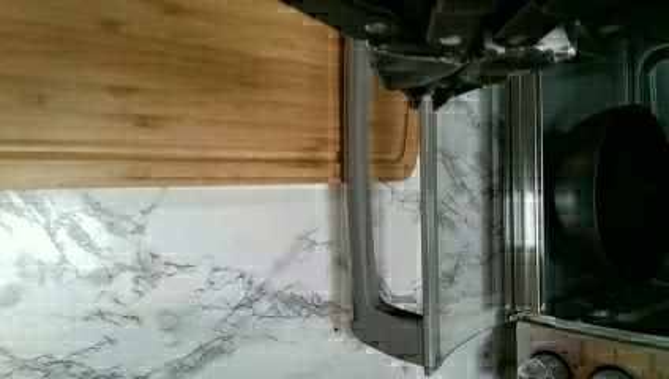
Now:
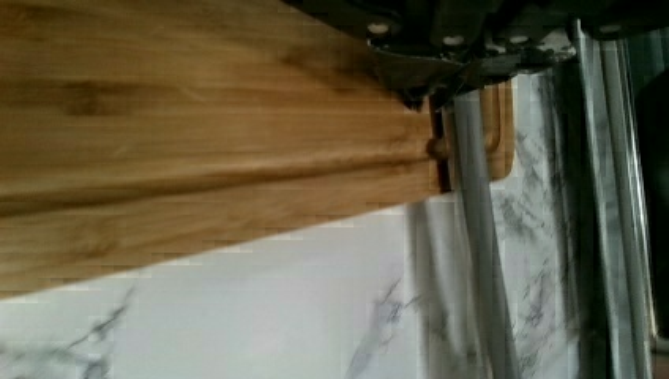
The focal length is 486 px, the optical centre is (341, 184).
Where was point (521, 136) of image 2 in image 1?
[452, 156]
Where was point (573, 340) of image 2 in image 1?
[488, 311]
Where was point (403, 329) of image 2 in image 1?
[315, 256]
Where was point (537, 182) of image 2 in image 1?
[464, 190]
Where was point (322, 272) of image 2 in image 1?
[261, 213]
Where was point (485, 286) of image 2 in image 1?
[353, 235]
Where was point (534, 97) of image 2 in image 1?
[471, 128]
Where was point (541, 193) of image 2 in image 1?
[468, 198]
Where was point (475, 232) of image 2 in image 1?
[352, 204]
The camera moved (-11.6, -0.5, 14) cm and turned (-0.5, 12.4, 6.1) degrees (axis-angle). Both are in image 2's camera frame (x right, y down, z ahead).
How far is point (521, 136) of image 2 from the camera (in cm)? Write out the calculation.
Match in image 1: (452, 156)
Lens distortion: small
With the camera's turn undone = (452, 156) rotated by (0.5, -12.4, -6.1) degrees = (341, 147)
Disparity in x = 341 - 521 = -180 px
Pixels from centre = 341 - 341 = 0 px
Depth = (focal length · move right - pixels from centre · move ahead) / disparity = (486 · (-11.6) - 0 · 14) / (-180) = (-5637.6 - 0) / (-180) = -5637.6 / (-180) = 31.3 cm
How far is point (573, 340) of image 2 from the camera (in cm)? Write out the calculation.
Match in image 1: (488, 311)
Lens distortion: small
With the camera's turn undone = (488, 311) rotated by (0.5, -12.4, -6.1) degrees = (390, 291)
Disparity in x = 390 - 573 = -183 px
Pixels from centre = 390 - 341 = 49 px
Depth = (focal length · move right - pixels from centre · move ahead) / disparity = (486 · (-11.6) - 49 · 14) / (-183) = (-5637.6 - 686) / (-183) = -6323.6 / (-183) = 34.6 cm
